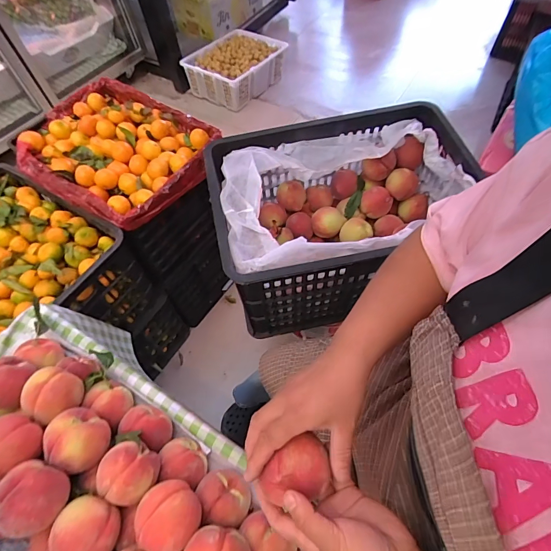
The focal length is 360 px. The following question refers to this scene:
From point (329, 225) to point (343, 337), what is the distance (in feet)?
1.519

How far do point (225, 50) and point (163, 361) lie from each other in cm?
152.8

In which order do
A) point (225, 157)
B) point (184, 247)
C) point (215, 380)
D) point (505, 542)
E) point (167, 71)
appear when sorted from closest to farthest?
point (505, 542)
point (225, 157)
point (184, 247)
point (215, 380)
point (167, 71)

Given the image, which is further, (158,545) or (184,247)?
(184,247)

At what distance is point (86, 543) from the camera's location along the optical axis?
36.4cm

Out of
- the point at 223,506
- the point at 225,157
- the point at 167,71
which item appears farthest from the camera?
the point at 167,71

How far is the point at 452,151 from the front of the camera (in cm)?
68.6

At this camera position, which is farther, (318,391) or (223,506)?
(223,506)

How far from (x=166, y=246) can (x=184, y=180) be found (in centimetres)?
17.6

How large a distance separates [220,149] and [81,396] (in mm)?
493

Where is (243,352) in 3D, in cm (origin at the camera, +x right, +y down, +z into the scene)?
(-9.8, 23.9, 110.8)

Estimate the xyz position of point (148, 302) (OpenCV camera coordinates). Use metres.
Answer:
(-0.325, 0.069, 0.913)

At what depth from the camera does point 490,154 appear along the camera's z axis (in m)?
1.136

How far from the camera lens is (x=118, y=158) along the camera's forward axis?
2.808ft

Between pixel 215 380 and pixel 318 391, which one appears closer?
pixel 318 391

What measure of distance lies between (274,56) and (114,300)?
1500 mm

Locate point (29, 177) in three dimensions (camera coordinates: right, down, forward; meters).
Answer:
(-0.564, -0.225, 0.828)

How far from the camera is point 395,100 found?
6.470ft

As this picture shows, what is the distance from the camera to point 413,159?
760 millimetres

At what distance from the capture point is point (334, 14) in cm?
238.3

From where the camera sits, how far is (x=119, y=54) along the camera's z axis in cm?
177.1

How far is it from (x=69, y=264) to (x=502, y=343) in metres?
0.759

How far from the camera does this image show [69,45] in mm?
1612
